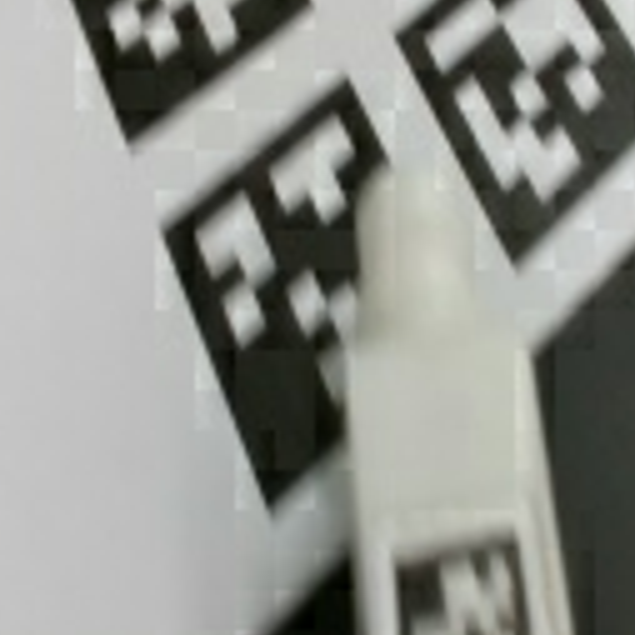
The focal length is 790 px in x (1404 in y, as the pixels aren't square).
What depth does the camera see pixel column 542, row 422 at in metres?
Approx. 0.157m

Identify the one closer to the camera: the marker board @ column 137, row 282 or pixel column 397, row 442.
Pixel column 397, row 442

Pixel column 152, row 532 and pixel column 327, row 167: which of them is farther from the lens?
Pixel column 327, row 167

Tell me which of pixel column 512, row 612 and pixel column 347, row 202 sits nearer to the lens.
Pixel column 512, row 612

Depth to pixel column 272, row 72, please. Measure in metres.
Approx. 0.189m

